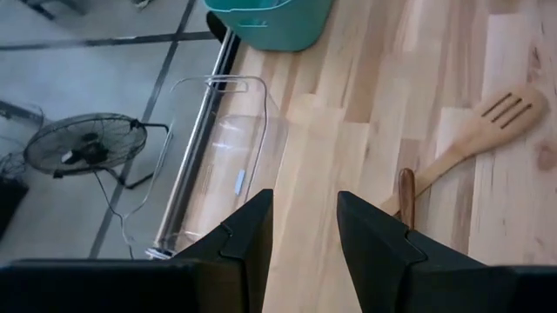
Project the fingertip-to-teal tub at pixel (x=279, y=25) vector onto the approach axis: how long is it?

approximately 37.9cm

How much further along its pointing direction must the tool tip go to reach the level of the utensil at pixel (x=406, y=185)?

approximately 22.1cm

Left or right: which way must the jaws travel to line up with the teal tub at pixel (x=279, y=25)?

left

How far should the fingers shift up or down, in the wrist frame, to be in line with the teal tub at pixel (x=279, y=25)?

up 10.1cm

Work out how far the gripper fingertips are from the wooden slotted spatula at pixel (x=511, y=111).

approximately 36.0cm

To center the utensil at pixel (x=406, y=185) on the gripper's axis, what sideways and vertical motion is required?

right 14.6cm, down 9.5cm

